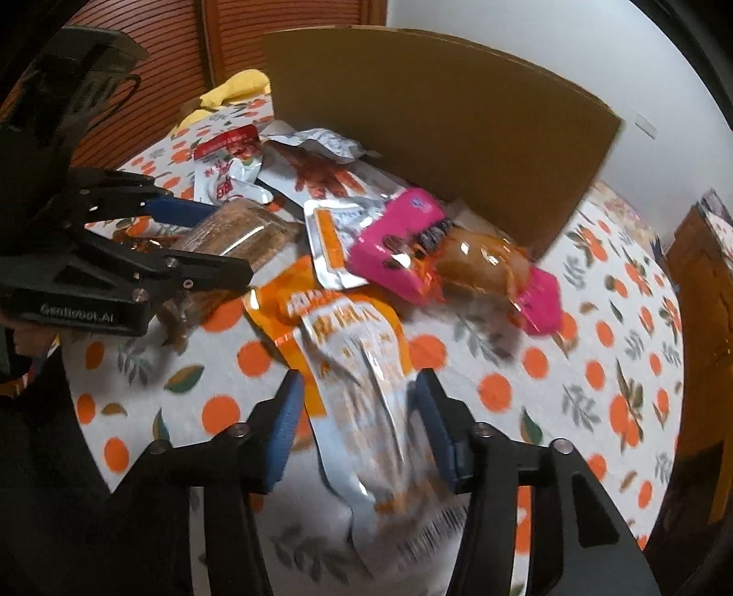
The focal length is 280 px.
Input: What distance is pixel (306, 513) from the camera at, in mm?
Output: 93 millimetres
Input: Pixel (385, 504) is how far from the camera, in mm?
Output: 92 millimetres
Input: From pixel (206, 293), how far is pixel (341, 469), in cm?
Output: 11.0 centimetres
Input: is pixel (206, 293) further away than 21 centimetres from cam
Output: no
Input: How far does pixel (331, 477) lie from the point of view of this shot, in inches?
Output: 4.0 inches
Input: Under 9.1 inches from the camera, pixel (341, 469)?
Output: yes
